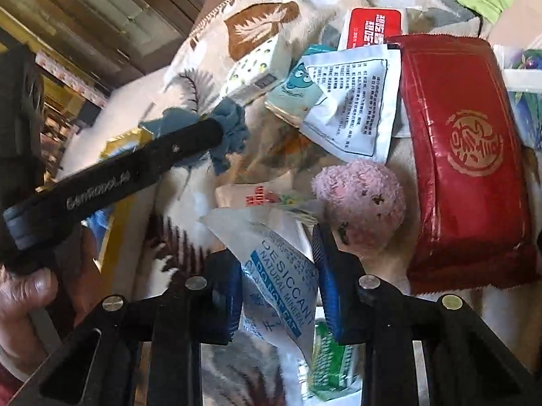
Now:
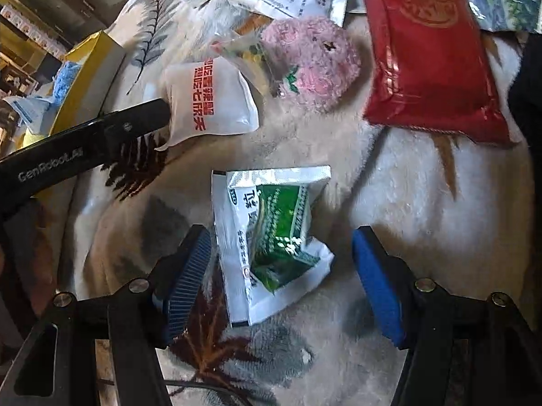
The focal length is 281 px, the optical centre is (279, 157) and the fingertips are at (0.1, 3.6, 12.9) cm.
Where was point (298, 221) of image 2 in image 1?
[346, 363]
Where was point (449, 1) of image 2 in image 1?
[496, 135]
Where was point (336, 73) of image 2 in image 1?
[383, 225]
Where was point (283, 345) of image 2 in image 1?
out of view
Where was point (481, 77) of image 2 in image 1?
[518, 223]
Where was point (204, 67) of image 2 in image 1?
[255, 196]
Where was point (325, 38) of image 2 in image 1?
[374, 192]
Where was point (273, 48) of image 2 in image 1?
[324, 204]
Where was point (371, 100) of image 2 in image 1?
[414, 258]
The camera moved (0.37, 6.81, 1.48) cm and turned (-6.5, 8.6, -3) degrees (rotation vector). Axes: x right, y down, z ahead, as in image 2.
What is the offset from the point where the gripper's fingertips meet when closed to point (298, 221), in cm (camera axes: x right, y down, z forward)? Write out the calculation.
Same point in image 1: (346, 363)
Lens distortion: too large to triangulate
Estimated depth ~ 11.1 cm
Right of the camera = (x - centre x) * depth / focal length = (298 - 279) * 11.1 / 281 = 0.8 cm
Down from the camera = (y - centre y) * depth / focal length = (221 - 157) * 11.1 / 281 = 2.5 cm
From the fingertips = (right, down, depth) - fingertips = (0.8, 2.5, 11.1) - (0.1, 3.6, 12.9) = (0.7, -1.1, -1.8) cm
Would the fingertips close on that exact spot? maybe
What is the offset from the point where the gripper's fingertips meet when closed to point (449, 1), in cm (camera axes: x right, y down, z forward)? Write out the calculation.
Same point in image 1: (496, 135)
Lens distortion: too large to triangulate
Estimated depth ~ 12.2 cm
Right of the camera ~ 9.9 cm
Down from the camera ~ -9.0 cm
From the fingertips = (right, down, depth) - fingertips = (9.9, -9.0, 12.2) - (0.1, 3.6, 12.9) = (9.8, -12.6, -0.7) cm
Would the fingertips close on that exact spot? no
